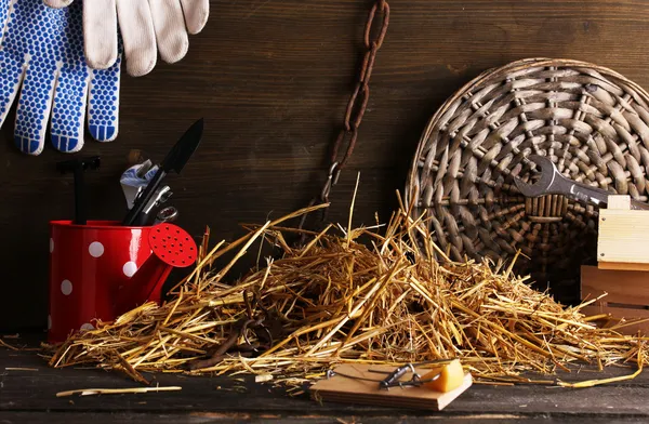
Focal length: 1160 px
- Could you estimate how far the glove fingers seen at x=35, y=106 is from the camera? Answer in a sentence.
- The distance from the camera to the glove fingers seen at x=35, y=106 is 103.2 cm.
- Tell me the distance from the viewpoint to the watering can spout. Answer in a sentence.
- The z-distance from the camera to the watering can spout is 90.7 cm.
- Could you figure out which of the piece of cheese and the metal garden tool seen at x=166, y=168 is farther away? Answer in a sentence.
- Of the piece of cheese and the metal garden tool seen at x=166, y=168, the camera is farther from the metal garden tool.
